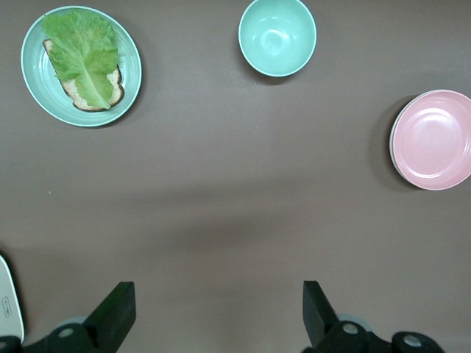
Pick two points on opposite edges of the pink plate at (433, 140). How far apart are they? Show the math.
True size ≈ 19.7 cm
Edge pixels: (430, 91), (430, 190)
Size in the image = 190 − 91 = 99 px
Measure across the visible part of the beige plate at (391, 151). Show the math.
True size ≈ 19.7 cm
Edge pixels: (430, 91), (430, 190)
Size in the image = 190 − 91 = 99 px
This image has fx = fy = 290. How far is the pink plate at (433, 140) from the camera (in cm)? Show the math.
Depth = focal length × true size ÷ size in the image = 290 × 19.7 ÷ 99 = 57.7 cm
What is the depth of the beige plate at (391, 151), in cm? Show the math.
Depth = focal length × true size ÷ size in the image = 290 × 19.7 ÷ 99 = 57.7 cm
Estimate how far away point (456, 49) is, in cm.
56.0
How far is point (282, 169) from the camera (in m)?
0.574
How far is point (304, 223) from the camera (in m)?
0.598
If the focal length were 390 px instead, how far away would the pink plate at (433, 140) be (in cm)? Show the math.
Depth = focal length × true size ÷ size in the image = 390 × 19.7 ÷ 99 = 77.6 cm
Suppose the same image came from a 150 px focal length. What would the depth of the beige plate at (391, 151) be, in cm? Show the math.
Depth = focal length × true size ÷ size in the image = 150 × 19.7 ÷ 99 = 29.8 cm
